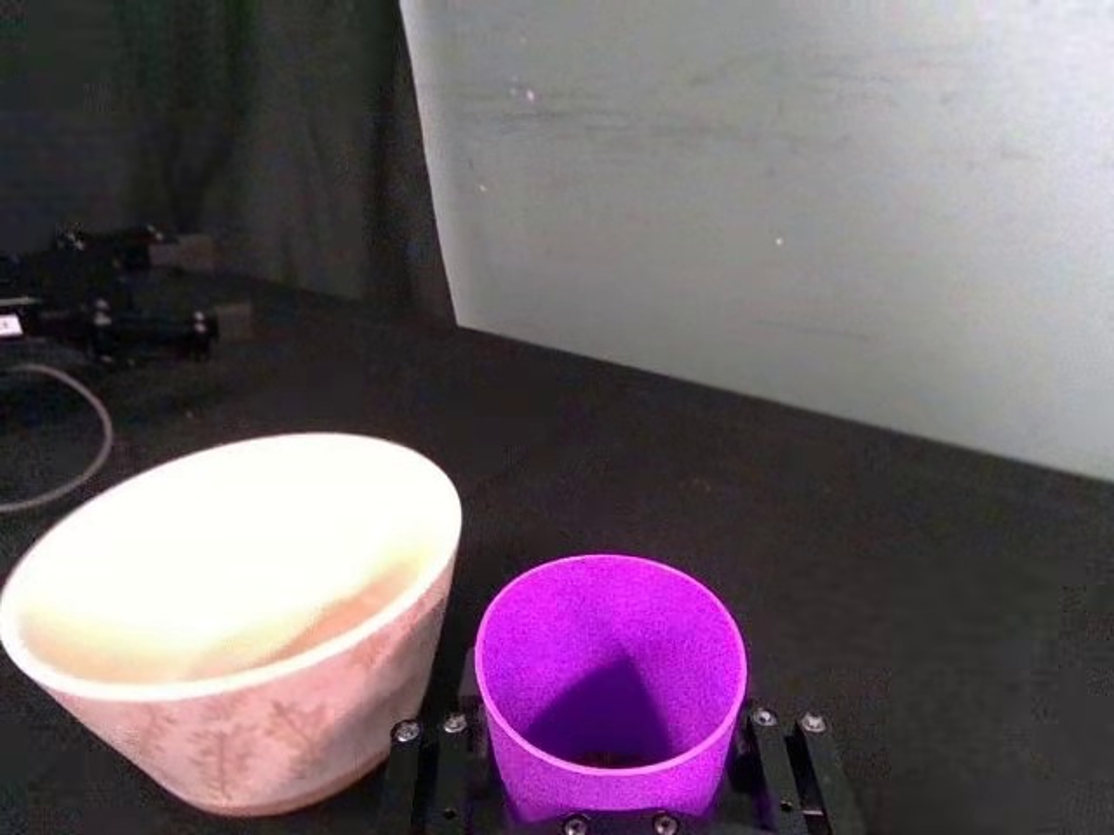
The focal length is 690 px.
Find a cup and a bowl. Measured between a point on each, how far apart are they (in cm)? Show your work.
Cup: pixel (613, 660), depth: about 16.5 cm
Bowl: pixel (234, 616), depth: about 27.1 cm
Difference across the image: about 14.3 cm
Depth difference = 27.1 - 16.5 = 10.6 cm
Straight-line distance = sqrt(difference across the image^2 + depth difference^2) = sqrt(14.3^2 + 10.6^2) = 17.8 cm
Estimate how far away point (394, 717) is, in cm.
21.2
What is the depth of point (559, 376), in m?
0.511
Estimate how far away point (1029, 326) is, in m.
0.618
